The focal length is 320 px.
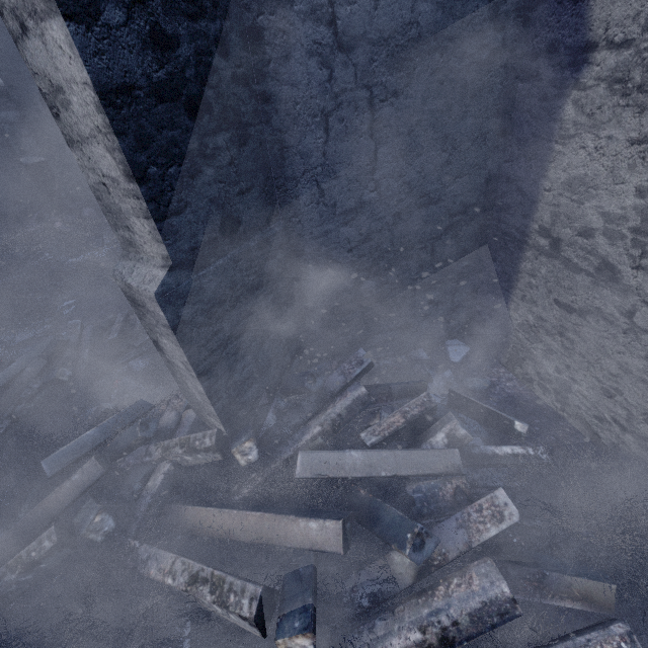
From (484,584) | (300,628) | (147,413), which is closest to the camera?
(300,628)

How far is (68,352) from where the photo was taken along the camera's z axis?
498 cm

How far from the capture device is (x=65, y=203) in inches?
428

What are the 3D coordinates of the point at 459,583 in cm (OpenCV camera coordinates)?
(89, 172, 214)

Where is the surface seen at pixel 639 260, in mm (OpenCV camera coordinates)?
(2449, -491, 2516)

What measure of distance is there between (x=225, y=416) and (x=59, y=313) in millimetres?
5401

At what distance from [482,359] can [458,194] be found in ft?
7.37

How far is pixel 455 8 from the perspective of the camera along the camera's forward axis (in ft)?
8.34

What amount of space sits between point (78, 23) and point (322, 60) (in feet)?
5.21

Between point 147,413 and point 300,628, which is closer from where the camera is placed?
point 300,628

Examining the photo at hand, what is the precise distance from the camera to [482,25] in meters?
2.67

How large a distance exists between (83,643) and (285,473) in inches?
68.1

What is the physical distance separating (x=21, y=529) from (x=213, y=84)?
155 inches

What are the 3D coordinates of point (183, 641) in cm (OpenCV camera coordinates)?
(-101, 229, 233)

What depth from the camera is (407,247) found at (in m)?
3.62

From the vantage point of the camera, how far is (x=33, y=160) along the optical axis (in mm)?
10008

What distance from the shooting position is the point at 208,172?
2250mm

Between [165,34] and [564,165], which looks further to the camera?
[564,165]

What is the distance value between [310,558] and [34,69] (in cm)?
354

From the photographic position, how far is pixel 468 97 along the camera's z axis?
116 inches

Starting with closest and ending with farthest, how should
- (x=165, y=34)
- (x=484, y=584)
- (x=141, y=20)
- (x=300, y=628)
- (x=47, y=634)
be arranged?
1. (x=141, y=20)
2. (x=165, y=34)
3. (x=300, y=628)
4. (x=484, y=584)
5. (x=47, y=634)

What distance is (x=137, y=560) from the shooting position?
104 inches

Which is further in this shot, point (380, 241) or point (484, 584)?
point (380, 241)
